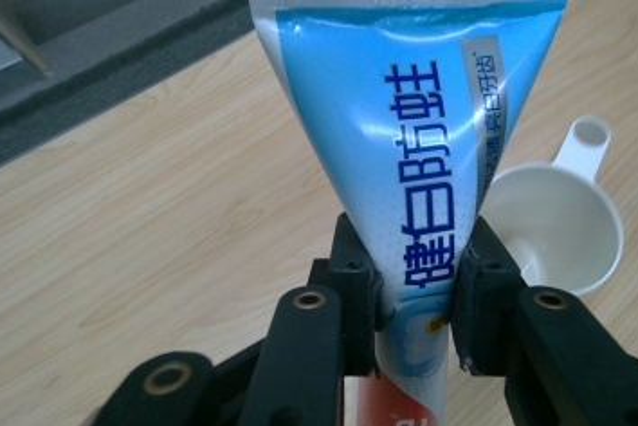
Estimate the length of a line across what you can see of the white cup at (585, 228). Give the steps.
Physical size ≈ 6.6 cm
Endpoints: (538, 162), (613, 268)
Apparent size = √((613 - 538)² + (268 - 162)²) = 130 px
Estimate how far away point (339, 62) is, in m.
0.075
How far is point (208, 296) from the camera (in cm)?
29.5
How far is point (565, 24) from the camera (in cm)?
40.3
